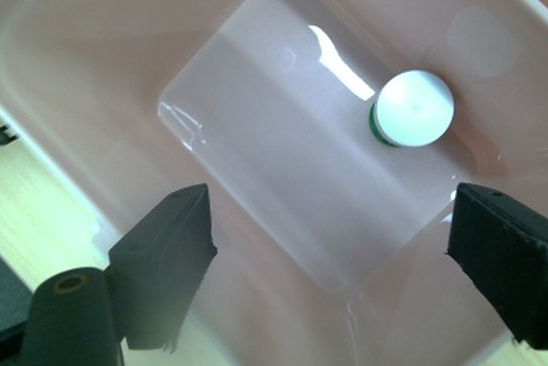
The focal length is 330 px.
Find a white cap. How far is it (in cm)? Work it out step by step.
Pixel: (413, 109)
Endpoints: (372, 108), (452, 108)
Size in pixels = 452 − 372 = 80 px
True size ≈ 4.2 cm
Distance = focal length × true size / size in pixels = 330 × 4.2 / 80 = 17.3 cm
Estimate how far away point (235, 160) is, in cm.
24.4
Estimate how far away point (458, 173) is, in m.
0.23
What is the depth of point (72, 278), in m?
0.06
